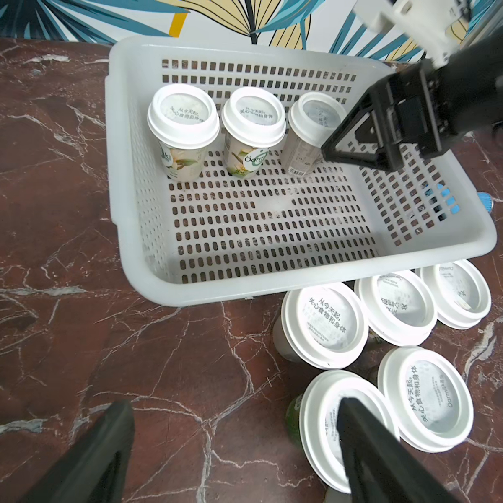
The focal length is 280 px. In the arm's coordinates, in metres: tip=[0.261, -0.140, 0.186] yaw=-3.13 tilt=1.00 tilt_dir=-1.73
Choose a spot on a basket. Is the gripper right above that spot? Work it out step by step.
Basket: at (268, 226)
Where the gripper would land: (184, 415)
Offset right in the picture ≈ 0.084 m
Offset up in the picture ≈ 0.188 m
Picture right, in the arm's axes = (cos(yaw), sin(yaw)) = (cos(-3.13), sin(-3.13)) = (-1.000, -0.012)
Picture up, in the arm's axes = (-sin(yaw), cos(yaw)) = (0.012, -1.000)
Move = offset right * picture right + offset up * picture up = 0.084 * (-1.000, -0.012) + 0.188 * (0.012, -1.000) = (-0.082, -0.189) m
New position = tip + move = (0.261, -0.140) + (-0.082, -0.189) = (0.179, -0.329) m
Distance to move = sqrt((-0.082)^2 + (-0.189)^2) = 0.206 m
Lined up (within 0.02 m)? 0.206 >= 0.02, so no
